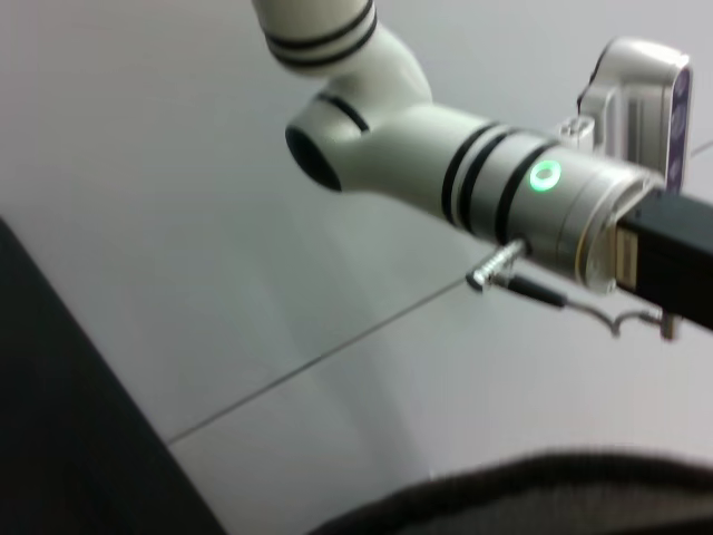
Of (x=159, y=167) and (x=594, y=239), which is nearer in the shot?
(x=594, y=239)

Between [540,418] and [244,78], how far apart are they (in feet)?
1.16

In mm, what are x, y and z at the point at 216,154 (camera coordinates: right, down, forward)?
(-107, -83, 489)

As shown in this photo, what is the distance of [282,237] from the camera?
0.51 meters

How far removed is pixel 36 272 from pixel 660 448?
0.52m

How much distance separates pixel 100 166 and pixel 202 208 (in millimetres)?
76

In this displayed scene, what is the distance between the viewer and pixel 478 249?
0.52m

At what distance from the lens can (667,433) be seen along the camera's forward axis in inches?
22.43

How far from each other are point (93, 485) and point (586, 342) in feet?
1.25

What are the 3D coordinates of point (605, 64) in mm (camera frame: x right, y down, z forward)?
(112, -95, 317)

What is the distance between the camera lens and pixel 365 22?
31.9 centimetres

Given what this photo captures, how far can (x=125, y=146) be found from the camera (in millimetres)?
485

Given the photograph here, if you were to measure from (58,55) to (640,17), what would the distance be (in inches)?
16.38

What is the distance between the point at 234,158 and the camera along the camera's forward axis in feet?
1.61

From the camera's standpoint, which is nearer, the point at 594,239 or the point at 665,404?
the point at 594,239

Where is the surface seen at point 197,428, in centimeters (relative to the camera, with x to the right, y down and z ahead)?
(-13.1, 12.5, 53.3)

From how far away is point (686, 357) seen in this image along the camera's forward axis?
1.827ft

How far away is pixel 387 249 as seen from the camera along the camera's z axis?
51.4 cm

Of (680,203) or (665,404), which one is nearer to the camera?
(680,203)

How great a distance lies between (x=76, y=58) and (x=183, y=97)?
76 millimetres

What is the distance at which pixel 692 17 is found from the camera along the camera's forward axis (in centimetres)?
50.2
